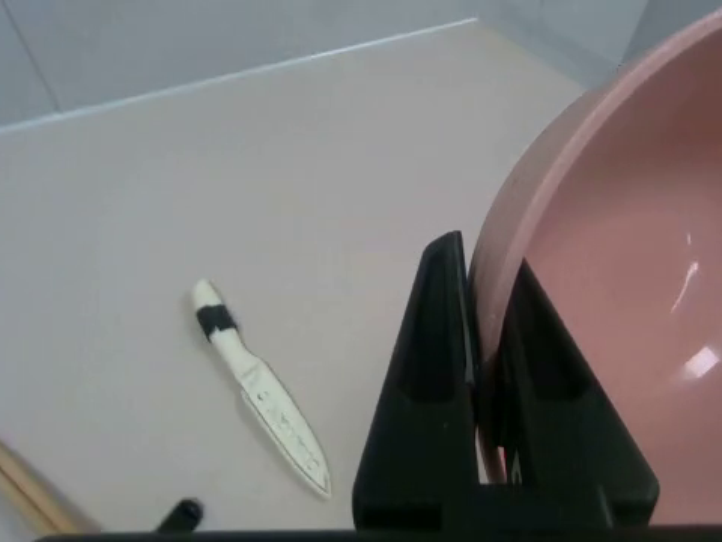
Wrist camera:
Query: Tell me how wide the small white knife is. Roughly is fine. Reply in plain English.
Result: Approximately 27 millimeters.
